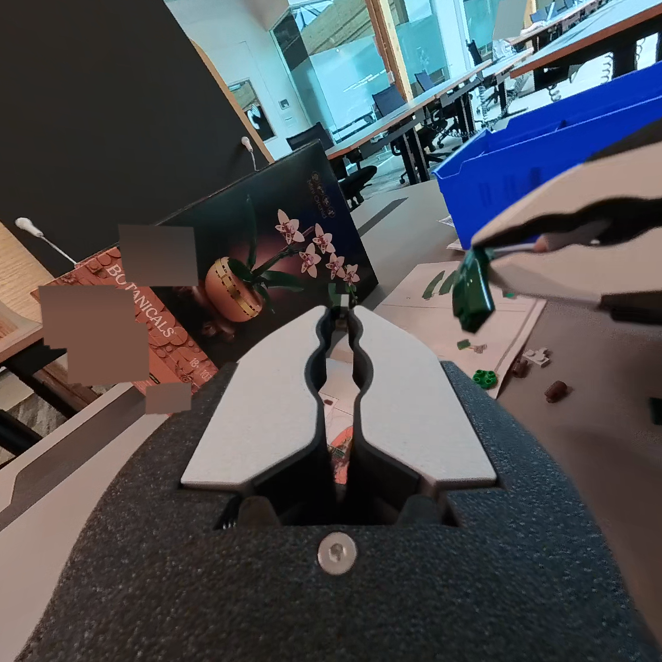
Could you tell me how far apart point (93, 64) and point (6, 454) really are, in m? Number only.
2.961
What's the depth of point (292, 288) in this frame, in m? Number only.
0.345
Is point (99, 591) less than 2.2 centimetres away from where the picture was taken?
no
